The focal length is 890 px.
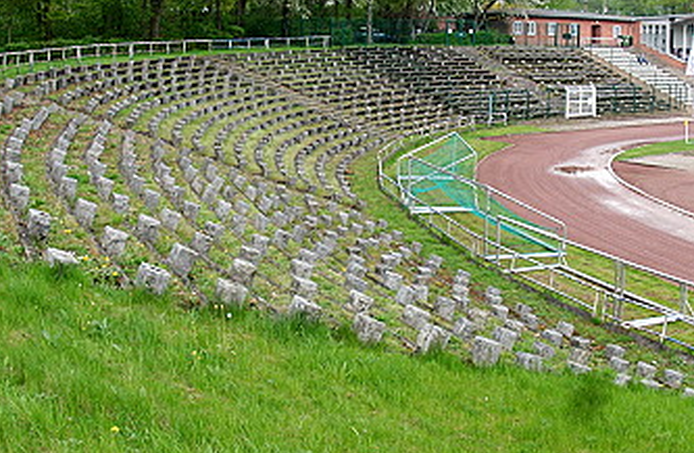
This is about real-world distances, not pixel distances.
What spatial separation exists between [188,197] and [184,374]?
32.6ft

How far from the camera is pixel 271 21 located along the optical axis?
188ft

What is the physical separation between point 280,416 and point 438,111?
42.8 metres

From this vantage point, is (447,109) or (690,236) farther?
(447,109)

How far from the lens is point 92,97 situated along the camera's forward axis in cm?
2726

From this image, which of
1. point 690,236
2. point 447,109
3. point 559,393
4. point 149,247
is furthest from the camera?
point 447,109

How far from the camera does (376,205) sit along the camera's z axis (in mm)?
25993

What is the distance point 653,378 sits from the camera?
13.1 metres

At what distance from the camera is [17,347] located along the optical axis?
25.7 feet

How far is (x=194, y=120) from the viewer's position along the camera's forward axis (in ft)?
95.9

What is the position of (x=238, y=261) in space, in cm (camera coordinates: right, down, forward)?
(-143, 47, 1211)

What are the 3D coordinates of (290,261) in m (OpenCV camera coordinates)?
(-0.91, 0.58, 14.95)

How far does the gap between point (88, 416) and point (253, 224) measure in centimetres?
1027

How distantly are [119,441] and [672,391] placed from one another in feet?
27.5

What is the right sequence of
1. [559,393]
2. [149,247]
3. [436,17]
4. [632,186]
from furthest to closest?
[436,17] → [632,186] → [149,247] → [559,393]

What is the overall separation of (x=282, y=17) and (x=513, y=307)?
1777 inches

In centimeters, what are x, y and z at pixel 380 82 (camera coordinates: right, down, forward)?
(189, -803, 4953)

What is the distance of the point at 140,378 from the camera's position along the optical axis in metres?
7.76

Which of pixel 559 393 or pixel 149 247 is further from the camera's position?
pixel 149 247

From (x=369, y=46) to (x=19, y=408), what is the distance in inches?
2034

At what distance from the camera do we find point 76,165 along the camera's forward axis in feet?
55.6

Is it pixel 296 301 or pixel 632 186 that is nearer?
pixel 296 301

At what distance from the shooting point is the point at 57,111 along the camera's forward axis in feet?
74.8
